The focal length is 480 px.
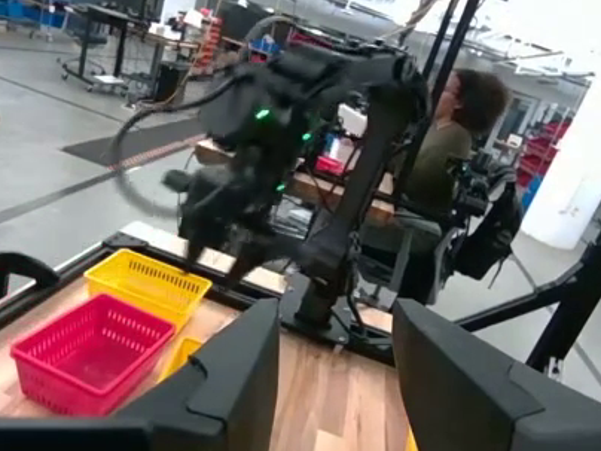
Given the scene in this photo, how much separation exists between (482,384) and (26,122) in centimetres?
477.9

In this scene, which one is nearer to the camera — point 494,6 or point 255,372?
point 255,372

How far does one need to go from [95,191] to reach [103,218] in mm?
415

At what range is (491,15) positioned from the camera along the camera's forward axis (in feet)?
15.284

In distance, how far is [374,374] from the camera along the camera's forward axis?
75.5cm

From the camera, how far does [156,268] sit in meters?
0.748

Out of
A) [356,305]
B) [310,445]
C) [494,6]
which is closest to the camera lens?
[310,445]

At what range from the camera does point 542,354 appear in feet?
2.461

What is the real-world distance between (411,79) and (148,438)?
20.81 inches

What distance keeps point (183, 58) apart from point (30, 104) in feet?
5.308

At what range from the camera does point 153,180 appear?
12.139ft

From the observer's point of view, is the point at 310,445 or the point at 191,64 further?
the point at 191,64

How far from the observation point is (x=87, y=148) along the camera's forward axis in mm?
4076

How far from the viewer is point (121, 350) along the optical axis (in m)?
0.611

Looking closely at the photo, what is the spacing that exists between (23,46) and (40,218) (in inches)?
167.75

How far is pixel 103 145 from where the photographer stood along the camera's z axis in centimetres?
427.8

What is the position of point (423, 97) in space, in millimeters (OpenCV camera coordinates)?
(130, -136, 516)

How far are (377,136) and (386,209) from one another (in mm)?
1116

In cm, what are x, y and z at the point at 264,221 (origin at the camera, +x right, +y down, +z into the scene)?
(-4.0, -0.5, 53.5)

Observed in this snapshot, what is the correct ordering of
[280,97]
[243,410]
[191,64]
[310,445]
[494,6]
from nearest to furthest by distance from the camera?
[243,410] → [280,97] → [310,445] → [494,6] → [191,64]

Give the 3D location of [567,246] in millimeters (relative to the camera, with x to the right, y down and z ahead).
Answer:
(2645, 207, 4749)

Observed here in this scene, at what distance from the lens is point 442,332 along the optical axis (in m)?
0.085
